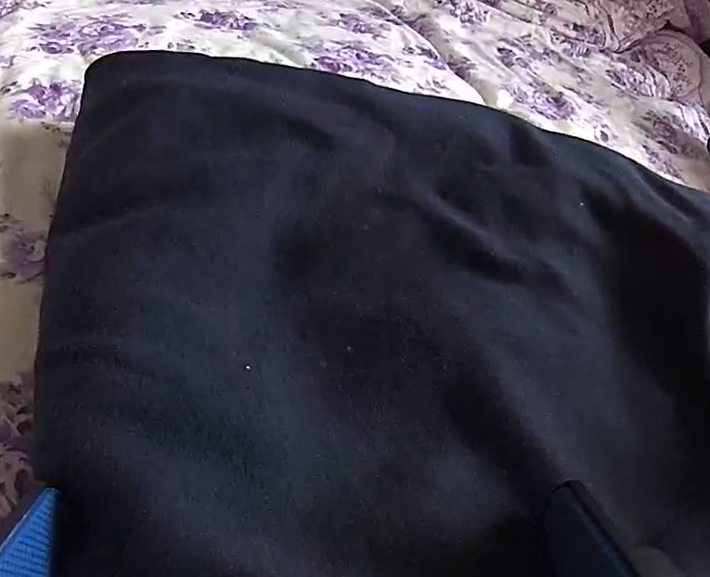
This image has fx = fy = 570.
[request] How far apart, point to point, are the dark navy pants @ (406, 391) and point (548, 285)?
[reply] 6 centimetres
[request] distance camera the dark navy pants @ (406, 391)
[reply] 12 centimetres
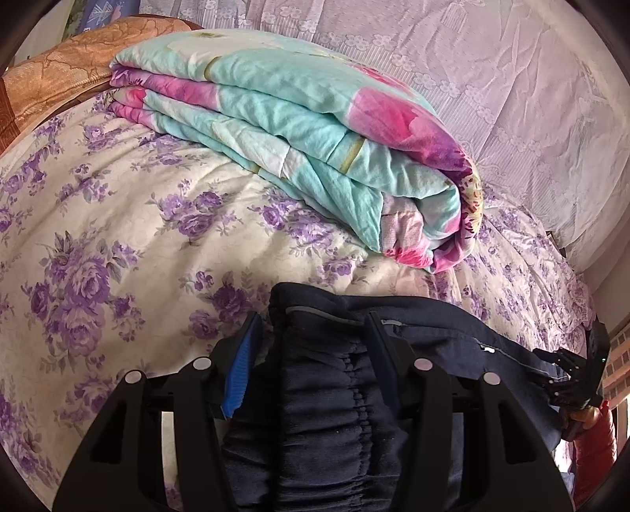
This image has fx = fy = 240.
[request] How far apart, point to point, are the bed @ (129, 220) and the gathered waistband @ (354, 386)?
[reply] 15 centimetres
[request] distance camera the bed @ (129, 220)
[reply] 11 centimetres
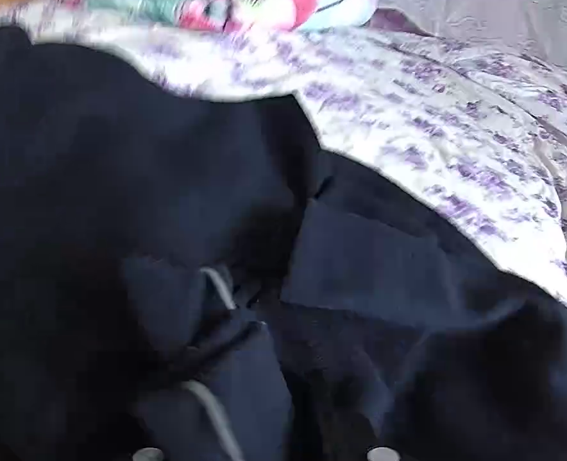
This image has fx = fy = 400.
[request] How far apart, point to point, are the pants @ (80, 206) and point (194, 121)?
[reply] 10 centimetres
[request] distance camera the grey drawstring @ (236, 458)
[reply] 8 centimetres
